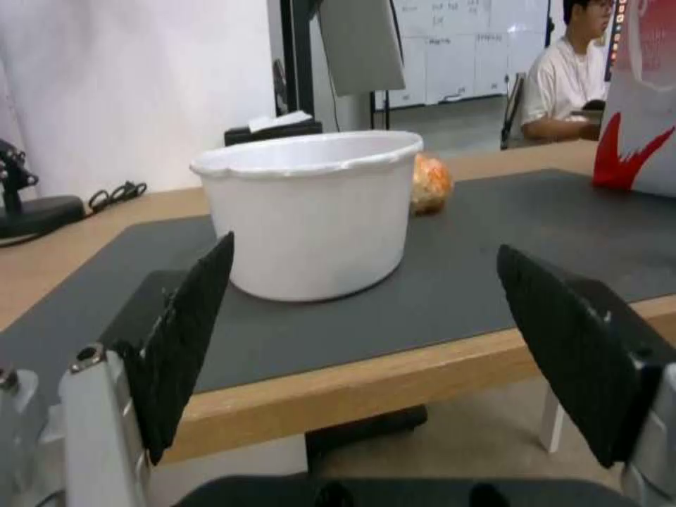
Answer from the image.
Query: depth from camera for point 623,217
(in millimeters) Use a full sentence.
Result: The range from the camera to point 623,217 is 426 mm.
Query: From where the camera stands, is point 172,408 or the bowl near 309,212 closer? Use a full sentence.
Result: Of point 172,408 and the bowl near 309,212, nearest the camera position is point 172,408.
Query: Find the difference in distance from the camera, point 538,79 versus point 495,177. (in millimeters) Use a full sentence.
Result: The front-to-back separation from point 495,177 back to point 538,79 is 1259 mm.
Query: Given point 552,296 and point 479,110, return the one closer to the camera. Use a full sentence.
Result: Point 552,296 and point 479,110 differ in depth, and the closer of them is point 552,296.
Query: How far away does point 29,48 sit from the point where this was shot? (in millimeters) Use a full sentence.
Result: Point 29,48 sits 675 mm from the camera.
